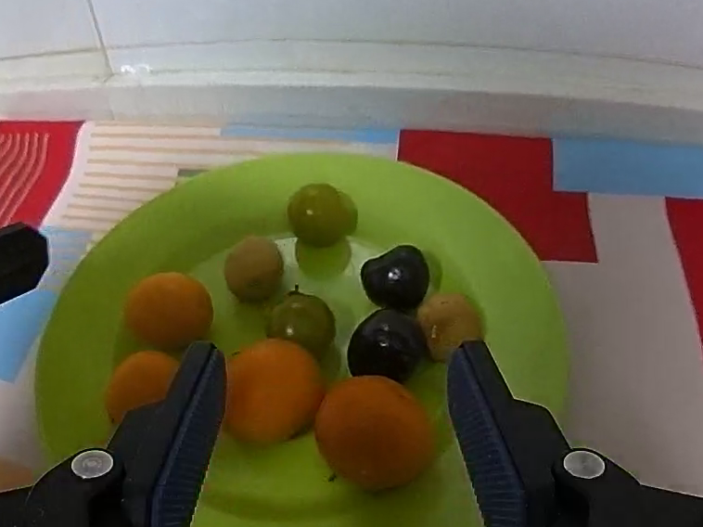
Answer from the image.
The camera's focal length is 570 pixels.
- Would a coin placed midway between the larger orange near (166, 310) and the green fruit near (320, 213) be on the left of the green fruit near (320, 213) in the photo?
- yes
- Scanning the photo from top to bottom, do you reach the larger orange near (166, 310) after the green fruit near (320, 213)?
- yes
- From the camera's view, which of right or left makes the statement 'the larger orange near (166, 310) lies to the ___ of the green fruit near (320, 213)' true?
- left
